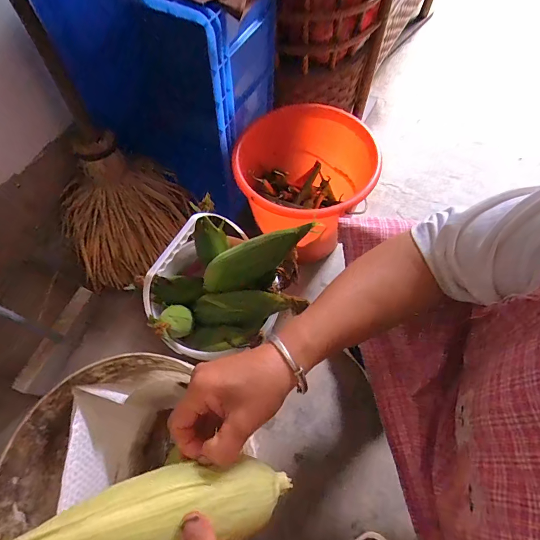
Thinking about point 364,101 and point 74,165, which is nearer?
point 74,165

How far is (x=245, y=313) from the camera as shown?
1.948 feet

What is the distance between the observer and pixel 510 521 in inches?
9.45

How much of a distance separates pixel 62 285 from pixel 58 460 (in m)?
0.44

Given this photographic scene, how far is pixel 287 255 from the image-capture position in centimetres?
57.3

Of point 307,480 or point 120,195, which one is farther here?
point 120,195

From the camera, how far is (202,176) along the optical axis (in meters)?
0.93

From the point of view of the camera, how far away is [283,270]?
59.7 centimetres

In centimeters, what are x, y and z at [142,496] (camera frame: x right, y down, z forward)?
(-9.1, 16.2, 24.7)

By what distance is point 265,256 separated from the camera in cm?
58.4

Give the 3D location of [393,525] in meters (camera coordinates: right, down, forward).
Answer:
(0.233, 0.482, 0.653)

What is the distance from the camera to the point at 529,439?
0.24m

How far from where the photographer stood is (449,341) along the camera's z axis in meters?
0.41

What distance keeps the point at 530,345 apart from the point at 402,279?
112 mm

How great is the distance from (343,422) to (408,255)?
0.54m

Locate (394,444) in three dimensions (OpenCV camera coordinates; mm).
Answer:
(175, 246, 485)

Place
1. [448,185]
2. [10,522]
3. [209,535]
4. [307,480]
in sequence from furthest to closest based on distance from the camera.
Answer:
[448,185]
[307,480]
[10,522]
[209,535]

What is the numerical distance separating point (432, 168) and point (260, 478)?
1.00 m

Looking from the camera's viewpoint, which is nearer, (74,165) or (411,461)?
(411,461)

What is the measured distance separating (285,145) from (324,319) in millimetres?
648

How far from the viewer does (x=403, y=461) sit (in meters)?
0.47

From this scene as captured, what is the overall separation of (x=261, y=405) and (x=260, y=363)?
33mm

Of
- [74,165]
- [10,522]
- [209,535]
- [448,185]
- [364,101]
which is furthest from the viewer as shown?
[364,101]
